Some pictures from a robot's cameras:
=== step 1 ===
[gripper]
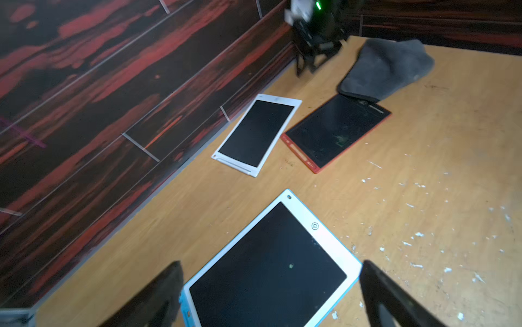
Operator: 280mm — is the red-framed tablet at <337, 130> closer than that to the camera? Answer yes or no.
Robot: no
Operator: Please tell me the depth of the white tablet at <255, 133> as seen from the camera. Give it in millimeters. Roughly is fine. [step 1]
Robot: 500
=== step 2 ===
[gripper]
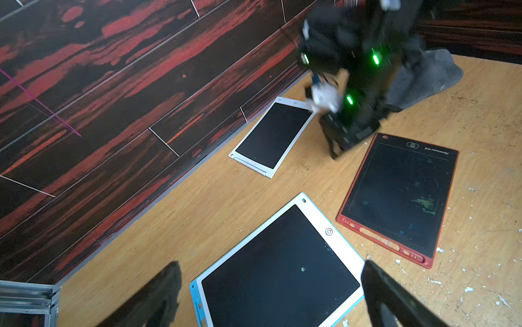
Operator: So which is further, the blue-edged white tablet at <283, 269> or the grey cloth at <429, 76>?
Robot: grey cloth
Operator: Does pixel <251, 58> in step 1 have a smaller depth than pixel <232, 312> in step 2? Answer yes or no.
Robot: no
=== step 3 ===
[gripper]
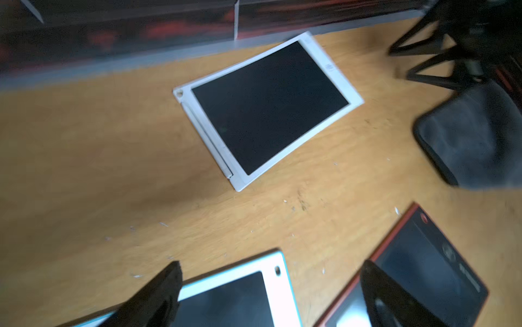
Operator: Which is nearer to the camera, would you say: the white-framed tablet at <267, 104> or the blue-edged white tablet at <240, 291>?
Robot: blue-edged white tablet
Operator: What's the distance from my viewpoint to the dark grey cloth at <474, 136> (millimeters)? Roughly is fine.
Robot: 303
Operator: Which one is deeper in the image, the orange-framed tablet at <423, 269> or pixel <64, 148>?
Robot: orange-framed tablet at <423, 269>
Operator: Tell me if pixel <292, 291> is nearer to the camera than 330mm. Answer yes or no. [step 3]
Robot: yes
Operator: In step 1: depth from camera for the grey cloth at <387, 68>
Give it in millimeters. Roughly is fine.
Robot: 445
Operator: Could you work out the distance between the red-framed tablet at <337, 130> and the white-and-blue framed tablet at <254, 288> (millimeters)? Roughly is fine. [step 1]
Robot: 346
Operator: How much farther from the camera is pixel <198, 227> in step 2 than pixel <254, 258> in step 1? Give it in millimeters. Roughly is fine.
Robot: 88
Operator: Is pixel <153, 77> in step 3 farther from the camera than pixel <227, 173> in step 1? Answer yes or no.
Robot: no
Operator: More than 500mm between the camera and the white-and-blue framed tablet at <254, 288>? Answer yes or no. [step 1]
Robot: no
